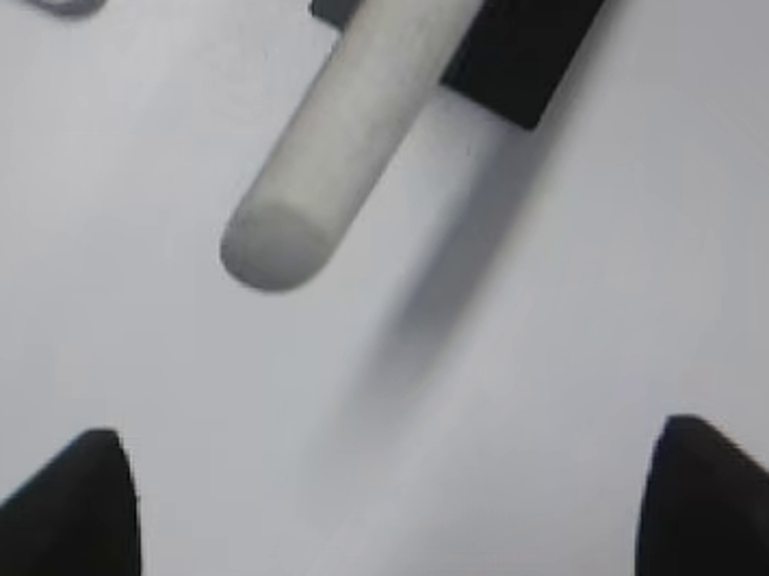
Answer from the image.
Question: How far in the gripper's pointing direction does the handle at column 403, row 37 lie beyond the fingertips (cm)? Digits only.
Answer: 8.1

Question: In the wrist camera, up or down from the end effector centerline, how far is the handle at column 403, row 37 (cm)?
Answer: up 3.8

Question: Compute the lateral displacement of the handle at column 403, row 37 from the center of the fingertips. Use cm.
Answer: right 0.3

